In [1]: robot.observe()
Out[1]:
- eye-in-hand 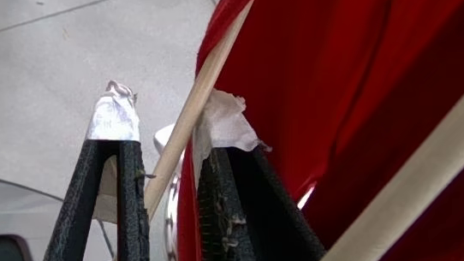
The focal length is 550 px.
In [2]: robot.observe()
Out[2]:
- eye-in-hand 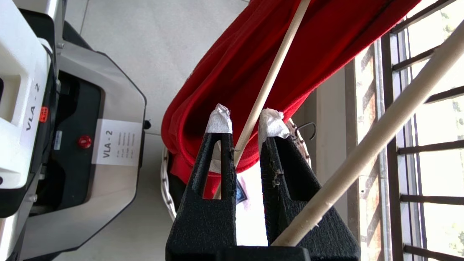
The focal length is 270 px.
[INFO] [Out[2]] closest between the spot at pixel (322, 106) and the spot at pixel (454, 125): the spot at pixel (454, 125)
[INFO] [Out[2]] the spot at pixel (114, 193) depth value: 21.3 inches
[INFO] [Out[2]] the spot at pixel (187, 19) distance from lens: 40.3 inches
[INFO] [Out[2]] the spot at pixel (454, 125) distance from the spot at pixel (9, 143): 35.6 inches
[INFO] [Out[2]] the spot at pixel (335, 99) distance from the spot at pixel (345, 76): 3.2 inches
